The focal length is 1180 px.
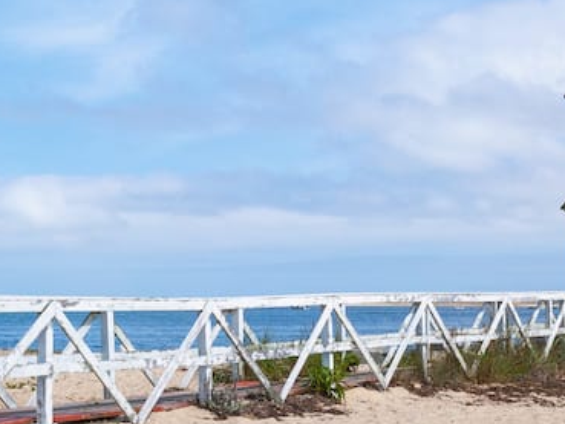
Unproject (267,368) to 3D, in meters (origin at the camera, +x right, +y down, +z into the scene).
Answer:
(-0.20, 1.95, 14.95)

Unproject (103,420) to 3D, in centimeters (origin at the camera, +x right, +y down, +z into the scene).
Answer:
(-184, 213, 1220)

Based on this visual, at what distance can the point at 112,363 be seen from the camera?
11762 millimetres

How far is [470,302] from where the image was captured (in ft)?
58.4

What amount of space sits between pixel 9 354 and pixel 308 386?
486cm

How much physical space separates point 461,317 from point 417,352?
47.7 m

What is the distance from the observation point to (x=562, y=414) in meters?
14.9

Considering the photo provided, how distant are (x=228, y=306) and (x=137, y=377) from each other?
5832 millimetres

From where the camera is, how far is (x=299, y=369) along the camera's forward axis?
14.0 m

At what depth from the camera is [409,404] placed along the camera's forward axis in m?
14.7

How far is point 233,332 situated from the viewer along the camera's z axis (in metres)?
14.2

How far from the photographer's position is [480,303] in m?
18.4

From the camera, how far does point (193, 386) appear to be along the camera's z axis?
14973mm

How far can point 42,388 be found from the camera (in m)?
11.2

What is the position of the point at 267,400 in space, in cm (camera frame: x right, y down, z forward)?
(-18, 217, 1382)

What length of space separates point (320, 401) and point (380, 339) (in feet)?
6.83
